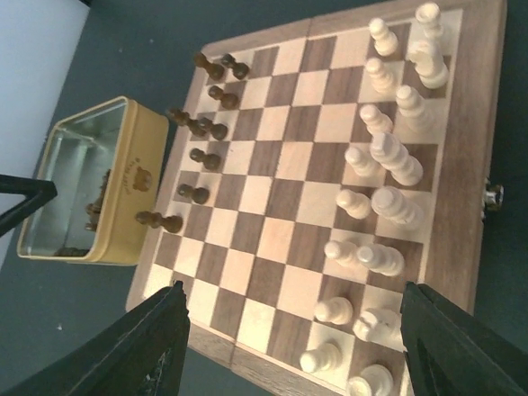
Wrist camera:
**Question:** Align with the dark brown pawn at pixel x=228, y=99: left or right?
**Answer:** Going by the photo, left.

**Question:** In the direction the gripper is pointing, how far off is the dark brown pawn at pixel x=228, y=99?
**Answer:** The dark brown pawn at pixel x=228, y=99: 25.0 cm.

**Question:** Could you work out how far sideways the hand must move to line up with the board at pixel x=250, y=263?
**Answer:** 3.1 cm to the left, more or less.

**Question:** How far must the jaws travel forward to reach the level of the board at pixel x=250, y=263?
**Answer:** Roughly 14.0 cm.

